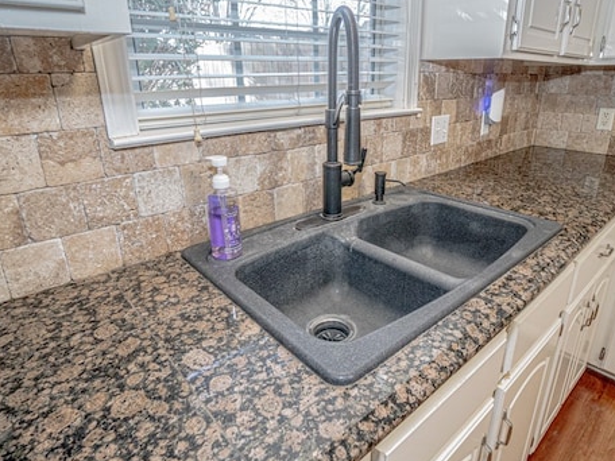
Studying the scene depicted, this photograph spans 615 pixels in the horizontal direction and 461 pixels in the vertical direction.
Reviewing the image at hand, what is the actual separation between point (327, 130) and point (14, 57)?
0.65 m

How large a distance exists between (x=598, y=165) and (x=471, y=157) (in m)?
0.59

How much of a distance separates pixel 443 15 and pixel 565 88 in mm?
1155

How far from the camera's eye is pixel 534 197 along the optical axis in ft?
4.03

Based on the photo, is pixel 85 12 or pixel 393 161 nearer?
pixel 85 12

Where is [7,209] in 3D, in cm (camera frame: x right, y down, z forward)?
(-53, -4, 70)

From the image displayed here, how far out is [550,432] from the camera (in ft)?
4.87

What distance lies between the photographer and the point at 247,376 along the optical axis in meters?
0.54

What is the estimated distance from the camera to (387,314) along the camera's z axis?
90 cm

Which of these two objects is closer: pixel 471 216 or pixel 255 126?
pixel 255 126

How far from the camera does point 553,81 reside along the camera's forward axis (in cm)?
192

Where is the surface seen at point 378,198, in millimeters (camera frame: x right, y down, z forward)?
(234, -105, 1196)

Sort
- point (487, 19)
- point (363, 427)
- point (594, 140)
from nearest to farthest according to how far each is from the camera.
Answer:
point (363, 427) → point (487, 19) → point (594, 140)

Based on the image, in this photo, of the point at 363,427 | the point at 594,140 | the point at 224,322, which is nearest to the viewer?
the point at 363,427

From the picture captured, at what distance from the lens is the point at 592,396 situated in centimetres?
161

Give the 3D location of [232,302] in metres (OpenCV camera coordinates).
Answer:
(-0.14, 0.13, 0.72)

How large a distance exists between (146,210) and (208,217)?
0.43 feet

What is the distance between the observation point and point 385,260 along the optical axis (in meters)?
0.86

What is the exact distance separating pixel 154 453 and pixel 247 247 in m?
0.52

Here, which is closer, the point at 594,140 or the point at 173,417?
the point at 173,417

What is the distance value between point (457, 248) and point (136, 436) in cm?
103

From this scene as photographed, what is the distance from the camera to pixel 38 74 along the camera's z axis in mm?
676

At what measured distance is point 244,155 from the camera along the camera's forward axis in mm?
953
